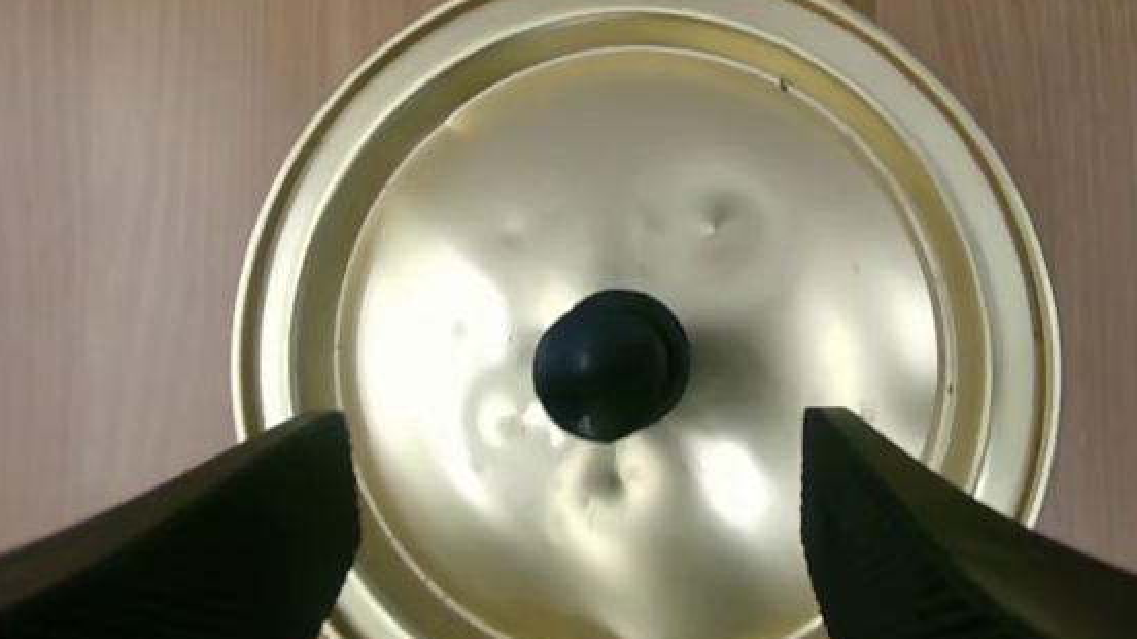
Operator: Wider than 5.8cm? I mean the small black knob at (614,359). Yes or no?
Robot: No.
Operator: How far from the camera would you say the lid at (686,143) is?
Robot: It's roughly 16.6cm from the lens.
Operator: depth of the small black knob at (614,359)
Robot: I'd say 13.8cm.
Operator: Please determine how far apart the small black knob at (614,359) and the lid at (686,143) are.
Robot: roughly 5.1cm
